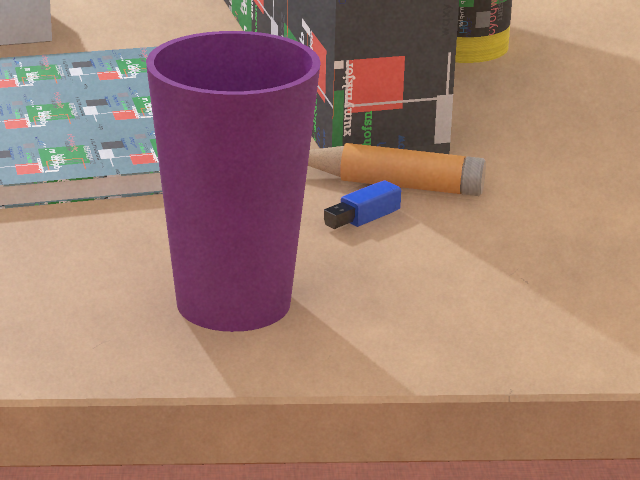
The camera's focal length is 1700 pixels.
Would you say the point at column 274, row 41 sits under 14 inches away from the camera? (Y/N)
N.
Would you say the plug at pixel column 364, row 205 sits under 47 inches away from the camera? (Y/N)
Y.
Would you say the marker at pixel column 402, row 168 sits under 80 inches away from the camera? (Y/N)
Y.
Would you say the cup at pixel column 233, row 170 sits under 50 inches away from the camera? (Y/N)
Y.
